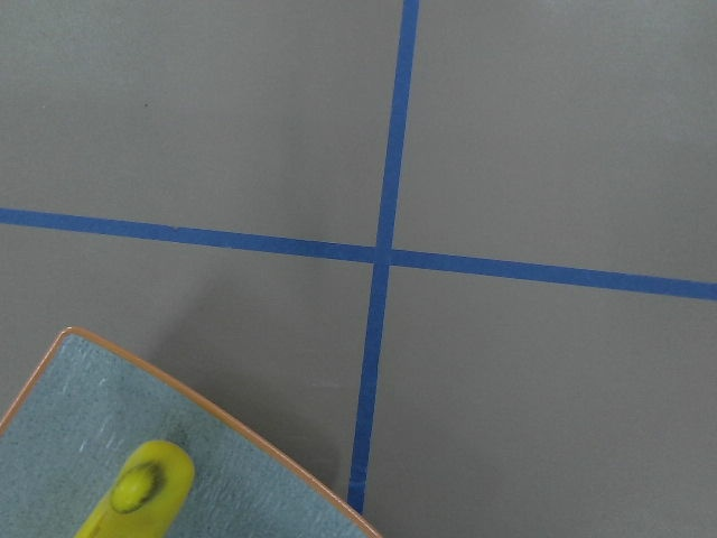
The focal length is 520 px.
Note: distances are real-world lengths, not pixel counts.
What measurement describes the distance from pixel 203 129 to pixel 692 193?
305 millimetres

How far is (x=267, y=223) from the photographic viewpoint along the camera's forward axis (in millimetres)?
329

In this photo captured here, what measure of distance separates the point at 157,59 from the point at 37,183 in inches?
4.48

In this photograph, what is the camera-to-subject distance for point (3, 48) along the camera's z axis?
13.87 inches

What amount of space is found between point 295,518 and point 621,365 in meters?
0.20

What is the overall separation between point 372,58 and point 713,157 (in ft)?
0.71

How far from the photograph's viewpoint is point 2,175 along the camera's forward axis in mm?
345

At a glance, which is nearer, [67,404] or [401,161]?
[67,404]

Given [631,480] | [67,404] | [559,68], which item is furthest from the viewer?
[559,68]

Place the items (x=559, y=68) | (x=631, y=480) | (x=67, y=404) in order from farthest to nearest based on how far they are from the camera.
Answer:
(x=559, y=68), (x=631, y=480), (x=67, y=404)

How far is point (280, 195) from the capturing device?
1.082 feet

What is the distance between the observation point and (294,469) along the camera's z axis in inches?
10.14

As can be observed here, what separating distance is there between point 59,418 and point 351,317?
16.7 cm

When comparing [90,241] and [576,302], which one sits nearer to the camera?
[576,302]

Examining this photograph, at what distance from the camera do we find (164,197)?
0.34 metres

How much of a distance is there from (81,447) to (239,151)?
7.62 inches

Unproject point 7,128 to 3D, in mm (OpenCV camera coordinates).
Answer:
(-236, -96, 347)

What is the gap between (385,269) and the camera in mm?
321

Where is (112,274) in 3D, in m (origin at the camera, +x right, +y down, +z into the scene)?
(-0.158, 0.002, 0.334)

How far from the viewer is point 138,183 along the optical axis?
33.8 centimetres

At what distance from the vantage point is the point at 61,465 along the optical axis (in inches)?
10.82

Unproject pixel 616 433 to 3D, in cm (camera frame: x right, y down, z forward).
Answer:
(15.1, 9.5, 30.4)

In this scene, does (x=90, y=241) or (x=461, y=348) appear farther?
(x=90, y=241)
